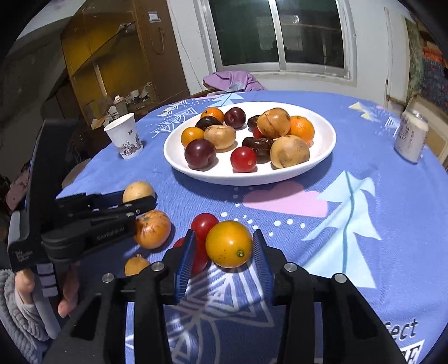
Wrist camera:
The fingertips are 0.9 inches off the work surface.
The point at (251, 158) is 1.2 inches above the work surface.
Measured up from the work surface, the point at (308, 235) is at 0.0 inches.
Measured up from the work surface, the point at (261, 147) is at 1.3 inches.
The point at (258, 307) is 0.0 inches above the work surface.
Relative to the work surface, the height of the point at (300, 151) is 1.6 inches.
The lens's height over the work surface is 5.4 inches.
